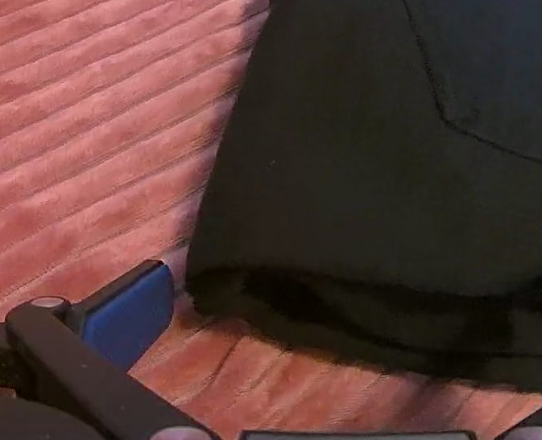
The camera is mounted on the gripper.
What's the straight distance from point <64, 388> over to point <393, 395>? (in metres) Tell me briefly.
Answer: 0.106 metres
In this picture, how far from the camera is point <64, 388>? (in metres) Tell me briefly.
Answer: Somewhere near 0.079 metres.
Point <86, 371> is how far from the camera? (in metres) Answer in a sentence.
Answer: It's roughly 0.082 metres from the lens.
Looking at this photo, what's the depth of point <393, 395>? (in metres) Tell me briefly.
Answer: Depth: 0.162 metres.
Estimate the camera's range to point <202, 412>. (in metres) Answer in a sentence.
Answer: Its depth is about 0.147 metres.
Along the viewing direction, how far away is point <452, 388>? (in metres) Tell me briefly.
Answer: Estimated at 0.167 metres.
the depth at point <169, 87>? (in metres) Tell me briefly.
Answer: Roughly 0.192 metres from the viewpoint.
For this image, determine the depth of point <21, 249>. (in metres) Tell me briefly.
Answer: About 0.154 metres from the camera.
